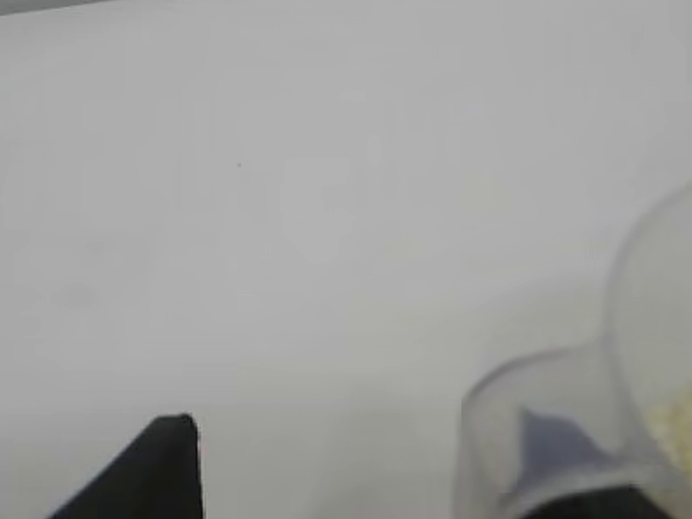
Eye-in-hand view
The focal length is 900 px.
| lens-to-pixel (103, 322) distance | 227 mm |
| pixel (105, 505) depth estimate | 94 mm |
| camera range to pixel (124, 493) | 96 mm |
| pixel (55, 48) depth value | 329 mm |
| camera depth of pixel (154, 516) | 97 mm |
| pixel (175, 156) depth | 275 mm |
